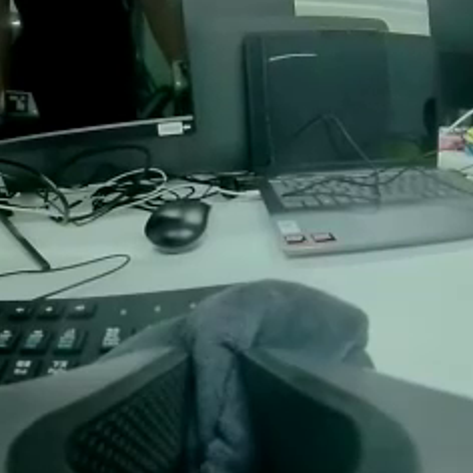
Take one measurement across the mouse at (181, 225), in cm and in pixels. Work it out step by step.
Actual size ≈ 5.9 cm
Edge pixels: (145, 225), (207, 225)
Size in pixels = 207 - 145 = 62 px
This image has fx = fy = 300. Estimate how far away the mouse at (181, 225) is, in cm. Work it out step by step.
Distance from the camera = focal length × actual size / size in pixels = 300 × 5.9 / 62 = 28.5 cm
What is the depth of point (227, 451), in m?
0.094
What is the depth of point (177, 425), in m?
0.095
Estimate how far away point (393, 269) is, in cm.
21.7
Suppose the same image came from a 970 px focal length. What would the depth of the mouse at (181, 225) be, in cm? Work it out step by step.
Distance from the camera = focal length × actual size / size in pixels = 970 × 5.9 / 62 = 92.3 cm
